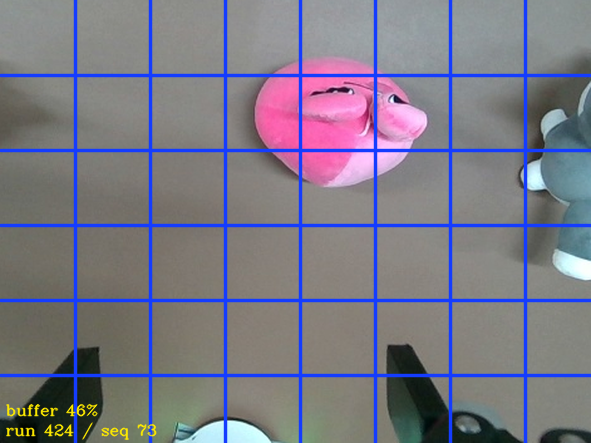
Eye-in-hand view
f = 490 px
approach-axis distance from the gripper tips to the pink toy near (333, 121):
33.8 centimeters
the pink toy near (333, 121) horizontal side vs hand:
Right
